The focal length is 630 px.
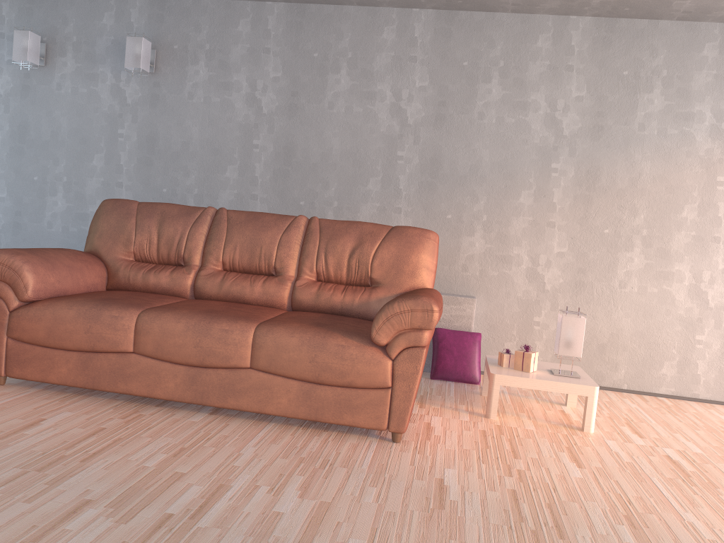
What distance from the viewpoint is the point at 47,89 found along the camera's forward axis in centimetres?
475

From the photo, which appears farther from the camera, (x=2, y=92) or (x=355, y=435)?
(x=2, y=92)

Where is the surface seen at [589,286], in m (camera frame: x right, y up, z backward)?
(1.54, -0.10, -4.24)

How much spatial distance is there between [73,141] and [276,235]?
224 cm

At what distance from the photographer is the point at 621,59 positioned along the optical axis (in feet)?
13.6

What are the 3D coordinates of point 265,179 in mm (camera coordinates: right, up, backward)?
(-699, 668, -4539)

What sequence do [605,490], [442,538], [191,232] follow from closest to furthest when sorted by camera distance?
[442,538] → [605,490] → [191,232]

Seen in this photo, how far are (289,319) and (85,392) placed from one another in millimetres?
1058

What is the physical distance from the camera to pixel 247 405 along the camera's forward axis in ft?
9.20

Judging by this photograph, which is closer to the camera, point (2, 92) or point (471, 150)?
point (471, 150)

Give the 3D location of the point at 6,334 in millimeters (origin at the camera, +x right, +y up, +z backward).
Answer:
(-1687, -300, -2971)

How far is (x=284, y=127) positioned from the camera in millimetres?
4498

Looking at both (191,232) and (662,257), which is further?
(662,257)

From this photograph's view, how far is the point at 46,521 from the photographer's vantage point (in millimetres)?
1775

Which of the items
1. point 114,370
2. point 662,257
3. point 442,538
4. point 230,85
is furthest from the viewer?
point 230,85

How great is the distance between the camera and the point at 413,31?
4.34 m

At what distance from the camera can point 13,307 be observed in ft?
9.70

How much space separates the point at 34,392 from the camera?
2.96 metres

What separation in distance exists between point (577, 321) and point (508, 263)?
1.04 m

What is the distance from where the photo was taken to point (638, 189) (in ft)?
13.7

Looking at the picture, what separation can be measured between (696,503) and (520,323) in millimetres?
2011

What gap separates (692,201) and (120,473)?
377 cm

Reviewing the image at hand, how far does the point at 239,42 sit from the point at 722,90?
329 cm
